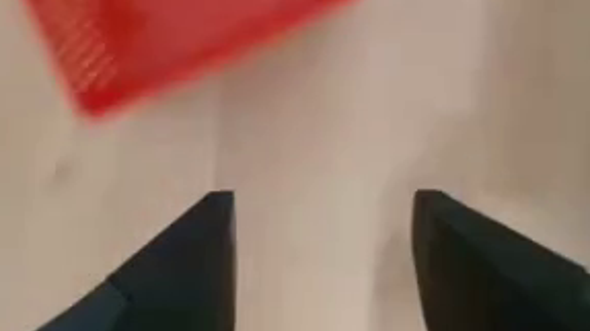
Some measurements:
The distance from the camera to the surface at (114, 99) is 36 centimetres.
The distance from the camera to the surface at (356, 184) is 38 centimetres.
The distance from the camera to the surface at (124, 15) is 35 centimetres.
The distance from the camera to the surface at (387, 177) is 38 centimetres.
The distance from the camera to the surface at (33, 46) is 37 centimetres.
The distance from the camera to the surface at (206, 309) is 8 centimetres.
